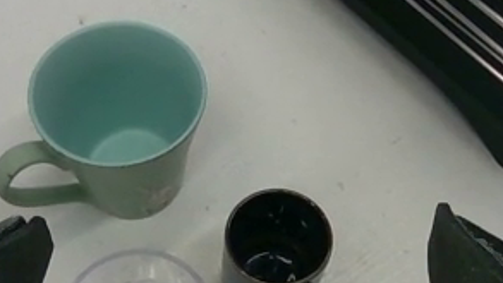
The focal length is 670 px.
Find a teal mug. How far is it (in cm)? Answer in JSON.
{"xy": [115, 96], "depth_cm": 46.5}
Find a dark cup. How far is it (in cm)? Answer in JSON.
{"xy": [277, 256], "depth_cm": 45.3}
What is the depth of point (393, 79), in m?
0.554
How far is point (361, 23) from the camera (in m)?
0.584
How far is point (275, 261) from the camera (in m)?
0.453
